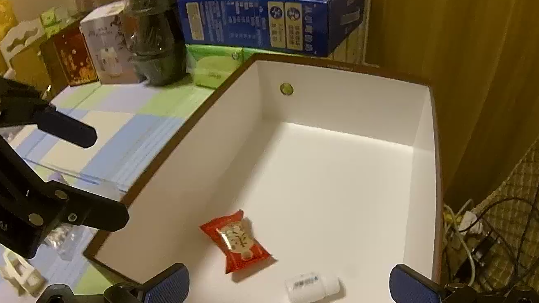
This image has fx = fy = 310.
(1) In terms of distance to the camera, which is greater: the small white bottle or the dark wrapped jar?
Solution: the dark wrapped jar
(2) What's the camera's distance to the red snack packet, in cm? No need to be exact.
Solution: around 31 cm
(3) From end to end, how long is the small white bottle, in cm? No need to be exact.
Solution: around 5 cm
